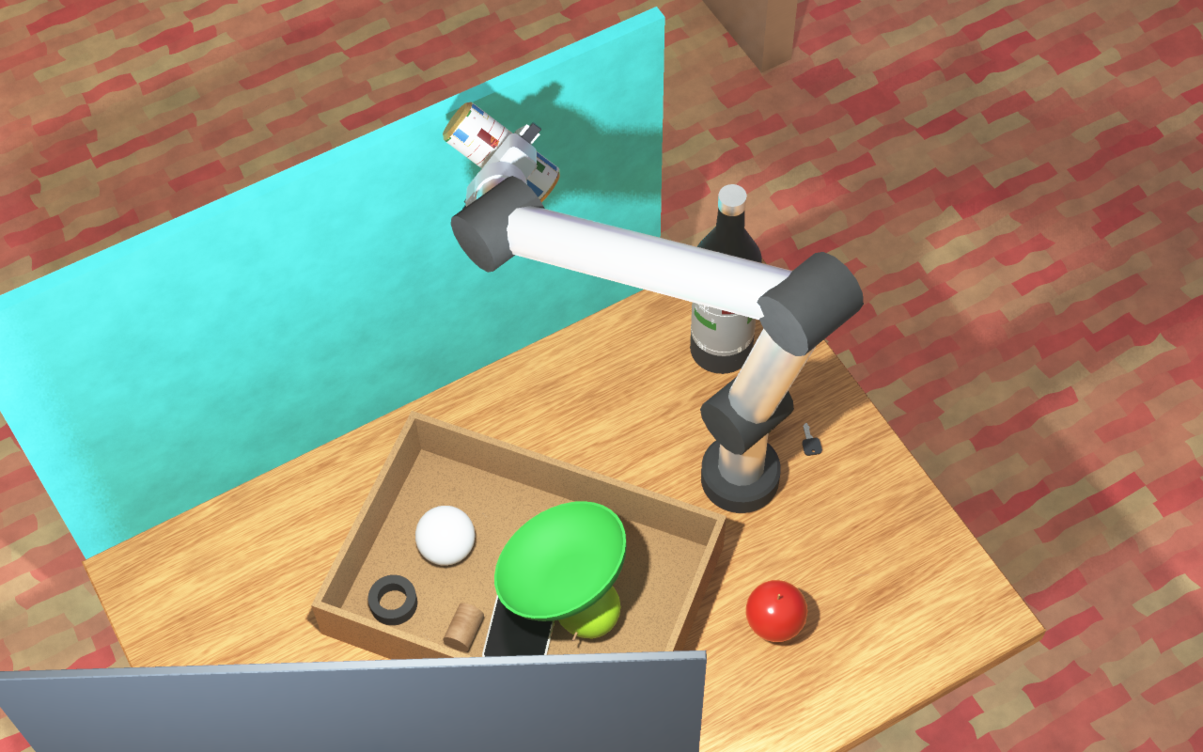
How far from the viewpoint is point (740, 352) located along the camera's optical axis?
2165 mm

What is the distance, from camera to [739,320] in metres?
2.10

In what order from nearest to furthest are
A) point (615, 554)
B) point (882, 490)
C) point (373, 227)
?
1. point (615, 554)
2. point (882, 490)
3. point (373, 227)

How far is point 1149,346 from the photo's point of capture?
119.55 inches

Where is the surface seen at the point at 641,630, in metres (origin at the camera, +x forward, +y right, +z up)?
(2.019, 0.044, -0.280)

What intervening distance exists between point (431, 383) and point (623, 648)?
72.8 centimetres

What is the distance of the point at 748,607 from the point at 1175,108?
5.717ft

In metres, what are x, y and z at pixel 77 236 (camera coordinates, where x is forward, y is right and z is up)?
(3.190, -0.913, 0.243)

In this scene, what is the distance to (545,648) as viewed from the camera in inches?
78.78

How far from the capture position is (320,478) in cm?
212.9

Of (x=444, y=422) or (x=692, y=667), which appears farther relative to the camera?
(x=444, y=422)

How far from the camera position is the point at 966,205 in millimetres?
3196

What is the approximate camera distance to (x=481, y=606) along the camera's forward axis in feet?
6.68

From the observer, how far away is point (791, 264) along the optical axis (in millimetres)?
3135

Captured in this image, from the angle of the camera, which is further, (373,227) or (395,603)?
(373,227)

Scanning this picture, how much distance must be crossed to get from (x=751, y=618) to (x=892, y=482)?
0.26 meters

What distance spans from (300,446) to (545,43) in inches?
45.26

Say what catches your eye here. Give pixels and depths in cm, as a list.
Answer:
- key (810, 443): 214.1 cm
